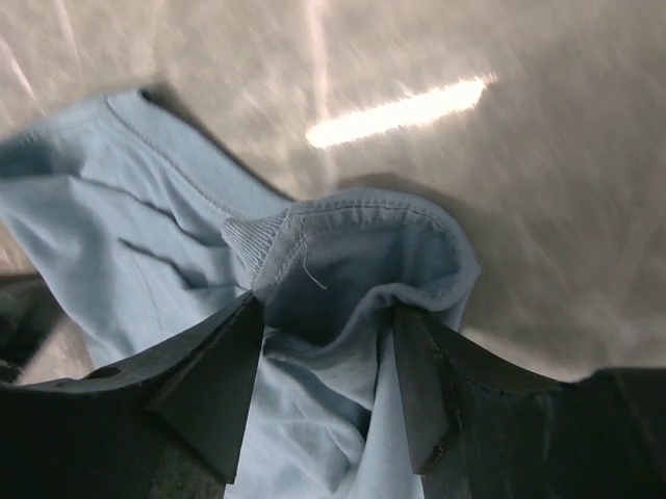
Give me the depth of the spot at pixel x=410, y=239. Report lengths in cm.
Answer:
Approximately 13.2cm.
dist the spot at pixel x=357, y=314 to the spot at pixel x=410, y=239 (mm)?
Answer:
30mm
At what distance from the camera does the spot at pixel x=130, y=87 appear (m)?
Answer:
The spot at pixel x=130, y=87 sits about 0.187m away.
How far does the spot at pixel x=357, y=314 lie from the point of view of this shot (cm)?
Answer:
Its depth is about 13.6cm.
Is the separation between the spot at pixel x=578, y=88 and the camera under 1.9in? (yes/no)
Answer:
No
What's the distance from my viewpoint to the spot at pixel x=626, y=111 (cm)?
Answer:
About 9.3cm.
